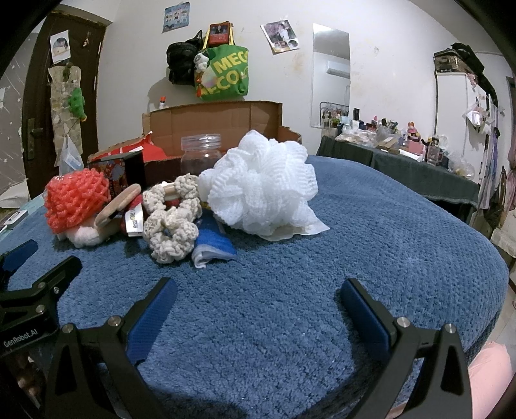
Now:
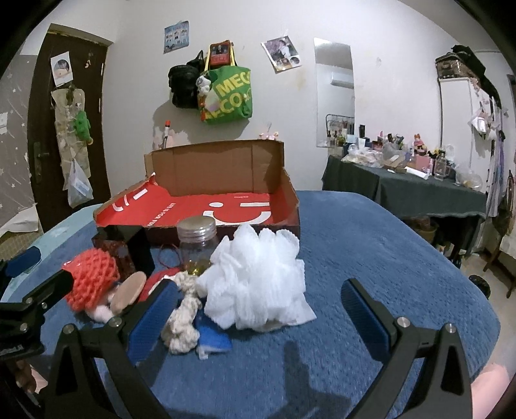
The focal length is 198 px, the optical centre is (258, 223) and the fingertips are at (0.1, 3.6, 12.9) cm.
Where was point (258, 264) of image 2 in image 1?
[270, 153]
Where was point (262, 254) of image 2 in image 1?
[273, 147]
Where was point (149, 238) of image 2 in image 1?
[143, 178]
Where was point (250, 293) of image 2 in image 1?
[260, 180]
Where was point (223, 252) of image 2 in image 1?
[231, 149]
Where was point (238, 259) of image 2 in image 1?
[247, 150]
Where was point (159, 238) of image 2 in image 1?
[156, 177]
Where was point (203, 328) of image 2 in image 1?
[203, 231]
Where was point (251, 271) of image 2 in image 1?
[262, 158]
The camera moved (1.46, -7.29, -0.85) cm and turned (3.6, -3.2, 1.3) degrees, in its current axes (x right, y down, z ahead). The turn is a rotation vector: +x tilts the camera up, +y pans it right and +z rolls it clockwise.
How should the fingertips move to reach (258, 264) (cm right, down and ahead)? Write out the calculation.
In image 1: (270, 153)
Lens distortion: small
Corrected for the turn = (270, 153) rotated by (-3.6, 3.2, -1.3) degrees = (279, 166)
Shift in y = 166 − 264 = -98 px
Pixels from centre = 166 − 223 = -57 px
Depth = (focal length × move down − pixels from centre × move ahead) ÷ shift = (198 × (-7.29) − (-57) × (-0.85)) ÷ (-98) = (-1443.42 − 48.45) ÷ (-98) = -1491.87 ÷ (-98) = 15.2 cm
Right of the camera = (x − centre x) × depth ÷ focal length = (258 − 258) × 15.2 ÷ 198 = 0.0 cm
Down from the camera = (y − centre y) × depth ÷ focal length = (264 − 223) × 15.2 ÷ 198 = 3.1 cm
Offset = (right, down, depth) − fingertips = (0.0, 3.1, 15.2) − (0.1, 3.6, 12.9) = (-0.1, -0.5, 2.3) cm
Would closing now pinch that exact spot? no
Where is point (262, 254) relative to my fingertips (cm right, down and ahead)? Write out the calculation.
In image 1: (273, 147)
Lens distortion: small
Corrected for the turn = (273, 147) rotated by (-3.6, 3.2, -1.3) degrees = (282, 160)
Shift in y = 160 − 254 = -94 px
Pixels from centre = 160 − 223 = -63 px
Depth = (focal length × move down − pixels from centre × move ahead) ÷ shift = (198 × (-7.29) − (-63) × (-0.85)) ÷ (-94) = (-1443.42 − 53.55) ÷ (-94) = -1496.97 ÷ (-94) = 15.9 cm
Right of the camera = (x − centre x) × depth ÷ focal length = (262 − 258) × 15.9 ÷ 198 = 0.3 cm
Down from the camera = (y − centre y) × depth ÷ focal length = (254 − 223) × 15.9 ÷ 198 = 2.5 cm
Offset = (right, down, depth) − fingertips = (0.3, 2.5, 15.9) − (0.1, 3.6, 12.9) = (0.2, -1.1, 3.0) cm
Would closing now pinch that exact spot? no
